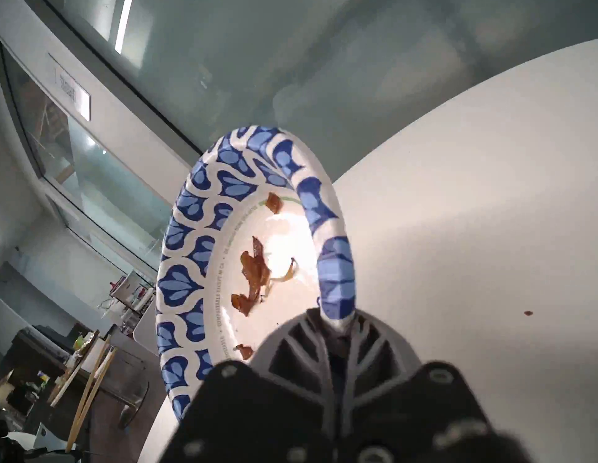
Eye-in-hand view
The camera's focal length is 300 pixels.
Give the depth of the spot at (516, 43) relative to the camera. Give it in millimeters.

416 mm

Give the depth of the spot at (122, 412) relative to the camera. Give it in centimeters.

315.4 cm

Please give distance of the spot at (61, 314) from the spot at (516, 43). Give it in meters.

7.016 m

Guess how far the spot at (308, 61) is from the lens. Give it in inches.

25.7 in

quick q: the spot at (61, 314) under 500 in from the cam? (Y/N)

Y

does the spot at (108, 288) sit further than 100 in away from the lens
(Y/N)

Y

